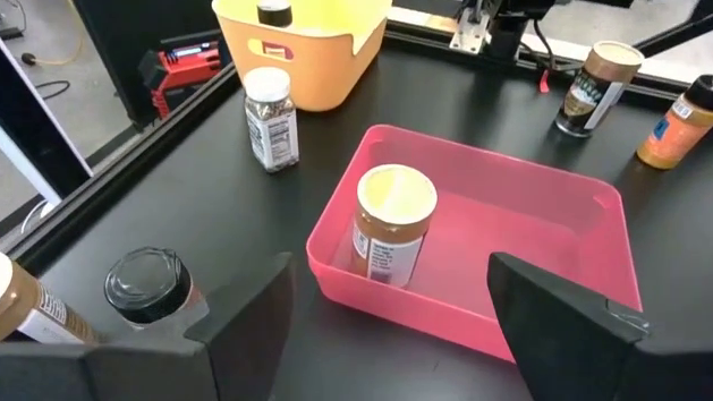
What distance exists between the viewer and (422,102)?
1.790ft

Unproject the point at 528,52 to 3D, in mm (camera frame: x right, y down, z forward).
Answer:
(299, -257, 631)

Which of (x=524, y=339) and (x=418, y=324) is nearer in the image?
(x=524, y=339)

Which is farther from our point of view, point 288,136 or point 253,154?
point 253,154

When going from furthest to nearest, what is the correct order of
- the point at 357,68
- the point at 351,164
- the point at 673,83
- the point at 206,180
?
the point at 673,83, the point at 357,68, the point at 206,180, the point at 351,164

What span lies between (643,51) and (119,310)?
0.71 meters

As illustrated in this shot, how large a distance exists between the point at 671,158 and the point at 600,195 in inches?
7.83

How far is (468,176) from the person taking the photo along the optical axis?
1.300ft

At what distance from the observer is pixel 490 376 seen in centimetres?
29.4

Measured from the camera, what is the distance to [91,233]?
36.6 centimetres

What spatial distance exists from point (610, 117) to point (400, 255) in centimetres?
47.2

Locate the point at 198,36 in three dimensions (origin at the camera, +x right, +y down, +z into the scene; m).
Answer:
(-0.631, -0.656, 1.471)

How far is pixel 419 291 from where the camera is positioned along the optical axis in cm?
33.9

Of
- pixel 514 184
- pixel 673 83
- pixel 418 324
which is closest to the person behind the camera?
pixel 418 324

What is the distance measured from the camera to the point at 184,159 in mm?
442

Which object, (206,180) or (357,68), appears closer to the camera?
(206,180)

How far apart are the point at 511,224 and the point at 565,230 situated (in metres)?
0.06

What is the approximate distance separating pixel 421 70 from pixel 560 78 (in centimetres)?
23.0

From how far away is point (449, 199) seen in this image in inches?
16.36

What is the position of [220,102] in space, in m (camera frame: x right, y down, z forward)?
(-0.193, -0.139, 0.521)

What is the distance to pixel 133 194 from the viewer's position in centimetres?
40.2

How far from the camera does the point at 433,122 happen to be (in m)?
0.51

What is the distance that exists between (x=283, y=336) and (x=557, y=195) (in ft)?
1.19
